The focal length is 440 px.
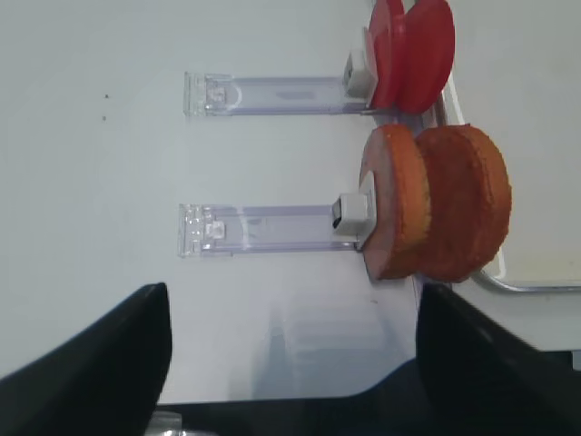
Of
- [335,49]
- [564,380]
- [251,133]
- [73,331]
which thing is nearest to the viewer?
[564,380]

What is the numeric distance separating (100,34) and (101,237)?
0.584 feet

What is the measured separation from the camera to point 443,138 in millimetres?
271

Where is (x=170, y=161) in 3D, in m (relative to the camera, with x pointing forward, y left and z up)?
(0.339, 0.092, 0.028)

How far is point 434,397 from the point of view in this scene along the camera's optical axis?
0.11 metres

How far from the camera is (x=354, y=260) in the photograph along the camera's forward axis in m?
0.32

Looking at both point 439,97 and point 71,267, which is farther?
point 439,97

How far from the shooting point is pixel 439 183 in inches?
10.74

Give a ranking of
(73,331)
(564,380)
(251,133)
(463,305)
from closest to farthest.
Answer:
(564,380)
(463,305)
(73,331)
(251,133)

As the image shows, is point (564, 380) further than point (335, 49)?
No

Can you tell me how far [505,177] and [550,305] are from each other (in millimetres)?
130

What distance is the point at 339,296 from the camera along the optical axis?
309 millimetres

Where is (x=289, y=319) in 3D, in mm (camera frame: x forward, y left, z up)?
(302, 2, -83)

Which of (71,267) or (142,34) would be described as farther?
(142,34)

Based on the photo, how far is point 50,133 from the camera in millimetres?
343

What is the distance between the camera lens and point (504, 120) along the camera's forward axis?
14.43 inches

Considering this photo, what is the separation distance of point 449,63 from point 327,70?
113mm

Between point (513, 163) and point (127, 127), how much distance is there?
0.30 metres

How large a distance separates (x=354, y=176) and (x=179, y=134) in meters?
0.14

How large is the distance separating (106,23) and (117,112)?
89 millimetres

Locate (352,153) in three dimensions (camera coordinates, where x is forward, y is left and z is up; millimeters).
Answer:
(351, -48, 35)

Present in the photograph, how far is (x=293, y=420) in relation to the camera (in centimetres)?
28.2

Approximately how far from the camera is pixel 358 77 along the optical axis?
13.13 inches
